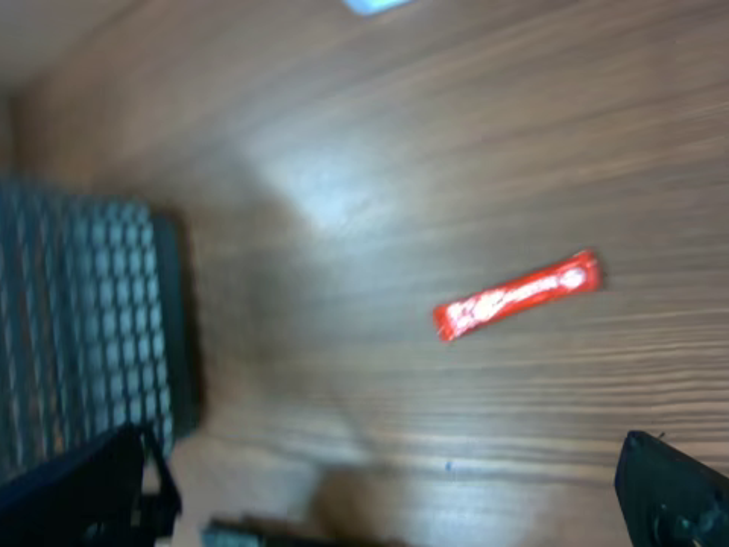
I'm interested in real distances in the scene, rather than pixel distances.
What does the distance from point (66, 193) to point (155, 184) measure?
15.6 cm

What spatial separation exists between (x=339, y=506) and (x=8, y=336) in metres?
0.39

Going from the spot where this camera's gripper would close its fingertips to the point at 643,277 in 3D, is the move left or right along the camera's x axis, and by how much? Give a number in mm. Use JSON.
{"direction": "right", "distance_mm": 228}

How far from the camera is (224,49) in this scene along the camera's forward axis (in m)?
0.63

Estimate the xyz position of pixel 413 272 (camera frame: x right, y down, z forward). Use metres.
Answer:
(0.051, -0.001, 0.506)

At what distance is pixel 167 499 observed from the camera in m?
0.42

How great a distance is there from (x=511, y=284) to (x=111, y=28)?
27.99 inches

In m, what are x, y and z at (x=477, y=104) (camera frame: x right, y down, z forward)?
(0.108, -0.162, 0.467)

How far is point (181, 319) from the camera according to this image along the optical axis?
0.68 meters

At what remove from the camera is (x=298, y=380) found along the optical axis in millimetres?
590

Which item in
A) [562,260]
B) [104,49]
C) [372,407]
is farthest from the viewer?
[104,49]

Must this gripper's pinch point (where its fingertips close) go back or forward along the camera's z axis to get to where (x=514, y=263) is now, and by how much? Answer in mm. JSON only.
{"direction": "forward", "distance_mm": 358}

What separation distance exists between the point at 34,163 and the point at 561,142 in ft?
2.89

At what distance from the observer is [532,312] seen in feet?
1.46

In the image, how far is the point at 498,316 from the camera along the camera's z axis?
0.46 metres

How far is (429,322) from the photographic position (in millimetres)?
500

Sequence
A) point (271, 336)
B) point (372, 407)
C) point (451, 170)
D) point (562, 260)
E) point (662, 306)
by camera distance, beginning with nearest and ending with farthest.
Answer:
point (662, 306)
point (562, 260)
point (451, 170)
point (372, 407)
point (271, 336)

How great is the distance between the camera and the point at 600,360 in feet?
1.37

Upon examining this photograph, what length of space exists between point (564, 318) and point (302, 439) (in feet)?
1.10

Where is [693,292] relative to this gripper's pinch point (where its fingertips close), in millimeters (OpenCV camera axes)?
(258, -19, 286)

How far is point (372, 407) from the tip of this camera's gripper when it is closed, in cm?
45.6

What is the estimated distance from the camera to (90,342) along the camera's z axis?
21.75 inches

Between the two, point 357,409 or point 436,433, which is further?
point 357,409

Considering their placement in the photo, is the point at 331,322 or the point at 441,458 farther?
the point at 331,322

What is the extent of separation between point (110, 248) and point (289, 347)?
0.795ft

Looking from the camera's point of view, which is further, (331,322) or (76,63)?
(76,63)

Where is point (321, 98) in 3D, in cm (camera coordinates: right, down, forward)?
(-4.9, -19.9, 56.0)
